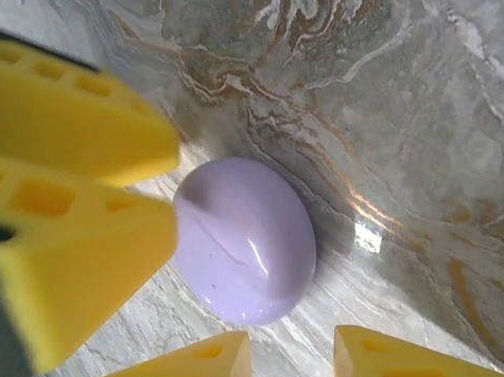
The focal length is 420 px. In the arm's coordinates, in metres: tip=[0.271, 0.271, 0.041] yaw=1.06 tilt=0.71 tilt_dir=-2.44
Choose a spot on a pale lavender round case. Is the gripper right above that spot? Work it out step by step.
Pale lavender round case: pixel (246, 248)
Where the gripper would land: (353, 300)
Error right in the image ≈ -0.019 m
Error up in the image ≈ 0.018 m
Image right, in the arm's axes = (cos(yaw), sin(yaw)) = (cos(1.06), sin(1.06)) = (0.489, 0.872)
Image up, in the arm's axes = (-sin(yaw), cos(yaw)) = (-0.872, 0.489)
Move = error right × image right + error up × image up = -0.019 × (0.489, 0.872) + 0.018 × (-0.872, 0.489) = (-0.025, -0.008) m
Target = tip + move = (0.271, 0.271) + (-0.025, -0.008) = (0.246, 0.263) m
Length of the move = √((-0.025)² + (-0.008)²) = 0.026 m
Lined up (within 0.02 m)? 0.026 ≥ 0.02, so no
